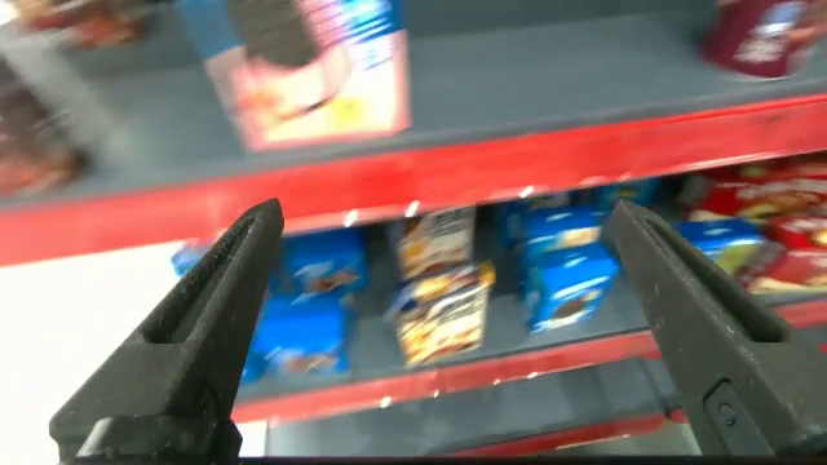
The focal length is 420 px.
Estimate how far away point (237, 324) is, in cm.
9.5
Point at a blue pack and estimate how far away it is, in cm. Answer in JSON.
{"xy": [573, 273], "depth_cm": 52.5}
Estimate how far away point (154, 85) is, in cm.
31.5
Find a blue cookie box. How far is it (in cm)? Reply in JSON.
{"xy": [326, 252], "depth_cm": 60.4}
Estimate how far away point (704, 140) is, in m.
0.284
